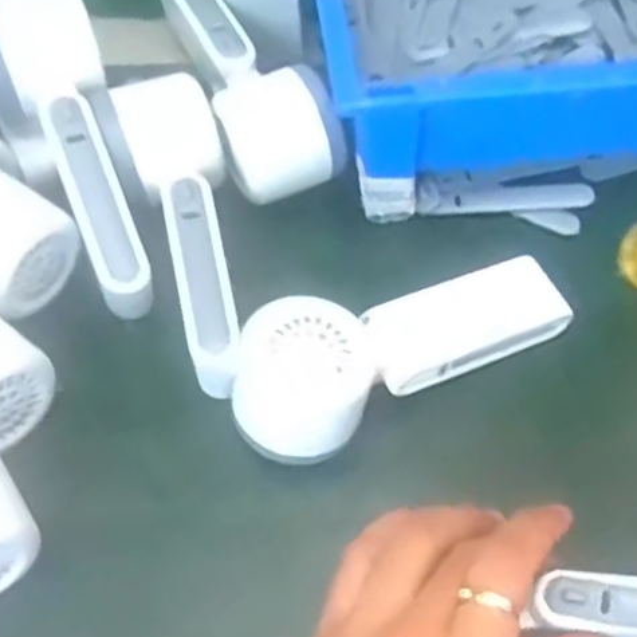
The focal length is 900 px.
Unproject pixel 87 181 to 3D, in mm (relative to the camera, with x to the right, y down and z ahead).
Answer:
(-105, -62, 444)

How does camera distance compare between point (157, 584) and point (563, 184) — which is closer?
point (157, 584)

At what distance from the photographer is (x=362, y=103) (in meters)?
0.42

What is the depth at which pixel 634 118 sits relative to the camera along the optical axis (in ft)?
1.62

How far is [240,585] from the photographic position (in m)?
0.40

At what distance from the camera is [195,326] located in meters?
0.41

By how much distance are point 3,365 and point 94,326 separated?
61mm

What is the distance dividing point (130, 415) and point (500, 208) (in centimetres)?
22.1

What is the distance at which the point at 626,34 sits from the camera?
18.28 inches

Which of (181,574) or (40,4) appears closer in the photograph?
(181,574)

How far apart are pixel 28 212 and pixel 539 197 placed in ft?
0.84

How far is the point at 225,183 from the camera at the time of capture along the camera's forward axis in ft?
1.55

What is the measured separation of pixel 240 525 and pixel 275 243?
0.495ft

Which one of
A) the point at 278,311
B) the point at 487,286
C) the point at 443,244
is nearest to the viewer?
the point at 278,311

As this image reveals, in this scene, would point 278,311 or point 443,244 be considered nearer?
point 278,311

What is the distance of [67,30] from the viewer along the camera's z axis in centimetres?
46.6

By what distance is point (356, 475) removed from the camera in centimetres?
41.1

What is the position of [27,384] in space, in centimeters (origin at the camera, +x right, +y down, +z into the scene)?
(-12.6, 3.0, 41.2)

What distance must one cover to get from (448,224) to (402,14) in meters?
0.11

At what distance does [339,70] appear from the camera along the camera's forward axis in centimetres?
43.7

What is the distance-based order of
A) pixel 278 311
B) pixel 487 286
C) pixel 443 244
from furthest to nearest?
pixel 443 244, pixel 487 286, pixel 278 311

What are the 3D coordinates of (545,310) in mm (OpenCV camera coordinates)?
(112, -4, 439)

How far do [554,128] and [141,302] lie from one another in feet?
0.79
